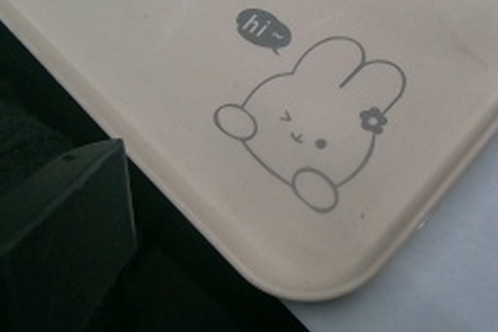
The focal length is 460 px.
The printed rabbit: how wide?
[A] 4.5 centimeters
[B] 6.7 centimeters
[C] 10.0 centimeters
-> [B] 6.7 centimeters
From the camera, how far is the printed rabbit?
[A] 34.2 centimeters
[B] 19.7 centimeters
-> [B] 19.7 centimeters
